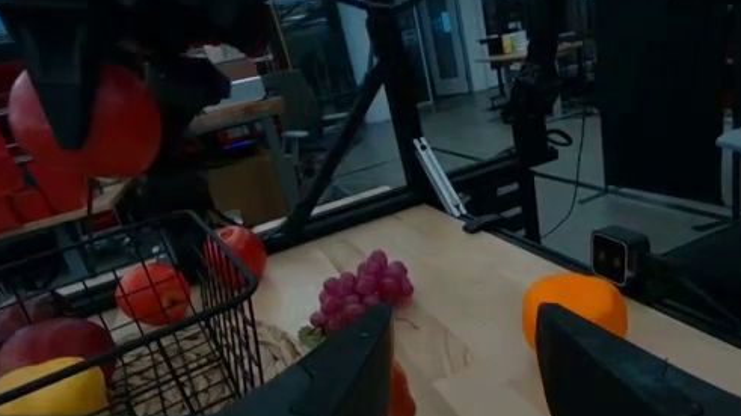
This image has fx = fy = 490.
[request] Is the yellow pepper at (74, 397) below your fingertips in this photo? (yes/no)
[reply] Yes.
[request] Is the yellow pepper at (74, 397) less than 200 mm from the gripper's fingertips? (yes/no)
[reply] No.
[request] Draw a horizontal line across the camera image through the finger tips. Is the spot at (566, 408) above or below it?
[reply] Below.
